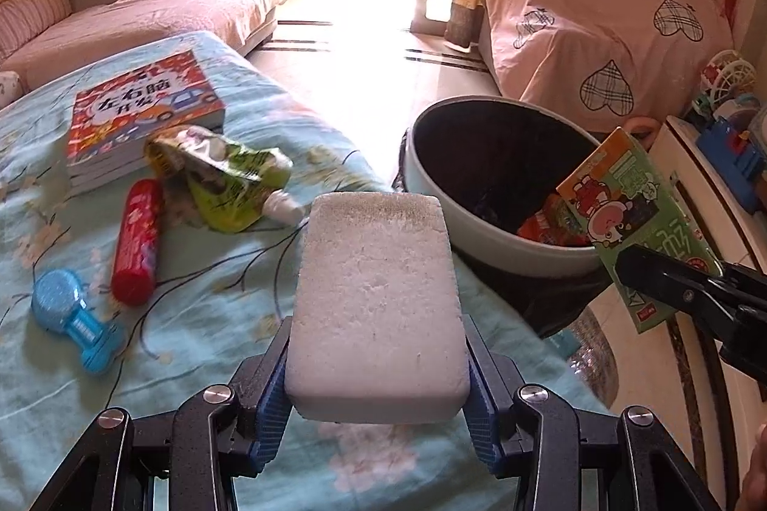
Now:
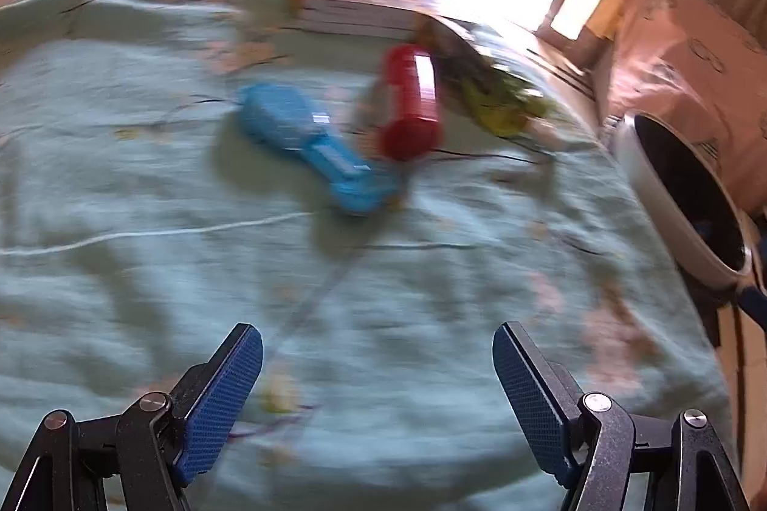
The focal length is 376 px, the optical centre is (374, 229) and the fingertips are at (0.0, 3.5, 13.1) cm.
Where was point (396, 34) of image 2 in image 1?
[143, 164]
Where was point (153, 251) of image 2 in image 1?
[9, 428]
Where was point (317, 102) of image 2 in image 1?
[80, 275]
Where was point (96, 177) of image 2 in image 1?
out of view
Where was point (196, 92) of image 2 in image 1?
[15, 292]
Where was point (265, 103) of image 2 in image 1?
[41, 296]
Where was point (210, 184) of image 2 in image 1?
[26, 372]
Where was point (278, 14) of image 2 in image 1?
[64, 184]
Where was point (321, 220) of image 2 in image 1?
[83, 383]
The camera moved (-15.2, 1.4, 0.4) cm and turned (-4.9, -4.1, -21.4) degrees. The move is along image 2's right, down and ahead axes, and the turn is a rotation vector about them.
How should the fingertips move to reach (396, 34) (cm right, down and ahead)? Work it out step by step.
In image 1: (143, 164)
Lens distortion: too large to triangulate
Depth by eye ~ 28.0 cm
Right of the camera ~ 1.9 cm
Down from the camera ~ -16.0 cm
From the fingertips = (right, down, depth) - fingertips = (1.9, -16.0, 28.0) - (0.0, 3.5, 13.1) = (1.9, -19.5, 14.9) cm
Between the fingers? no
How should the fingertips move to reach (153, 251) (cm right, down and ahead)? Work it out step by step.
In image 1: (9, 428)
Lens distortion: too large to triangulate
Depth by eye ~ 13.9 cm
Right of the camera ~ -9.3 cm
Down from the camera ~ 0.9 cm
From the fingertips = (right, down, depth) - fingertips = (-9.3, 0.9, 13.9) - (0.0, 3.5, 13.1) = (-9.3, -2.6, 0.8) cm
Between the fingers? no
